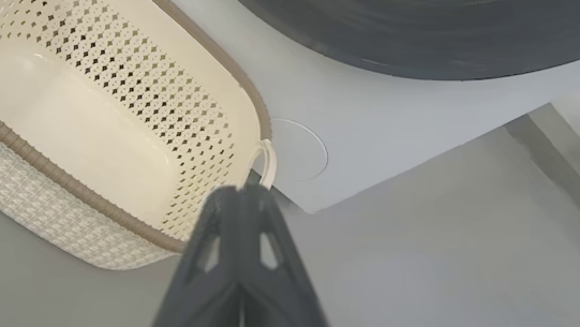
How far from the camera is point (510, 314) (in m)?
1.001

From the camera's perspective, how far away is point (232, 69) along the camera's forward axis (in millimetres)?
509

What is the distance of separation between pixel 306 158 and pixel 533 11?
11.23 inches

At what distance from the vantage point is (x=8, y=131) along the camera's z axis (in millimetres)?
309

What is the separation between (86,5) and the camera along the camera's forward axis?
1.554 feet

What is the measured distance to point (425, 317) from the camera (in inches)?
31.59

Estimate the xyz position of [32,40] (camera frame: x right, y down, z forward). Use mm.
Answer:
(-254, -121, 491)

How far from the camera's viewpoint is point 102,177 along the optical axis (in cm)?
50.8

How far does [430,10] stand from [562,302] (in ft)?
3.321

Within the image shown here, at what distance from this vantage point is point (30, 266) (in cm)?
42.5

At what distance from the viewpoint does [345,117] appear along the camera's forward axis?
1.772 feet

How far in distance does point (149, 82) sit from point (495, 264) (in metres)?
0.791

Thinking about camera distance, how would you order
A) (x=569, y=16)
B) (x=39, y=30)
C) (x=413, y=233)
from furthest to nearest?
(x=413, y=233)
(x=39, y=30)
(x=569, y=16)

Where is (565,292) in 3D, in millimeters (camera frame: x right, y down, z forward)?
(606, 281, 1230)

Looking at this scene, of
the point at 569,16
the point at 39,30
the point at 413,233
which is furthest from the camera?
the point at 413,233

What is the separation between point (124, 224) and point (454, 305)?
2.185ft

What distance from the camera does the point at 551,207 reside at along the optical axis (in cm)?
142.1

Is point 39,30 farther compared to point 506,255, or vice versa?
point 506,255

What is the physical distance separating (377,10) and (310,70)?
0.117 meters

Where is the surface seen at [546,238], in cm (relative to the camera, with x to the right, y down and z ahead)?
(59.7, 17.3, 129.2)

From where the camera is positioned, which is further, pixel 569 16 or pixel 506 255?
pixel 506 255

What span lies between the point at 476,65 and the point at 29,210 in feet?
1.175
